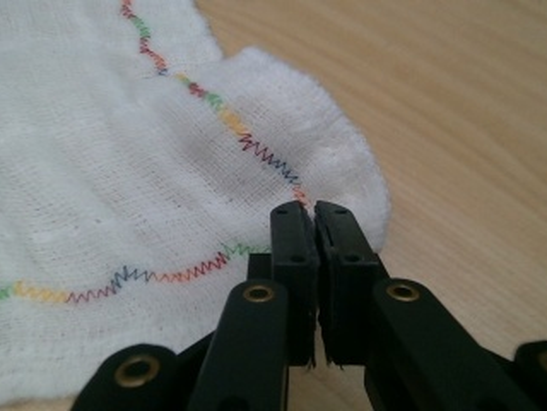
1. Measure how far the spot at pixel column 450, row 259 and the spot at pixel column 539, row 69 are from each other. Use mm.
130 millimetres.
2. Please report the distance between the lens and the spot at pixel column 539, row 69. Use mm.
190 millimetres.
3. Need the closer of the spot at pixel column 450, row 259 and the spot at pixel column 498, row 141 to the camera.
The spot at pixel column 450, row 259.
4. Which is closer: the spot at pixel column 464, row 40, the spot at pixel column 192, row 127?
The spot at pixel column 192, row 127.
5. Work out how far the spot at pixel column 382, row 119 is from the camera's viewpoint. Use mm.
164 millimetres.
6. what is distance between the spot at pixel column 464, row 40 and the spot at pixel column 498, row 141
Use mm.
68 millimetres.
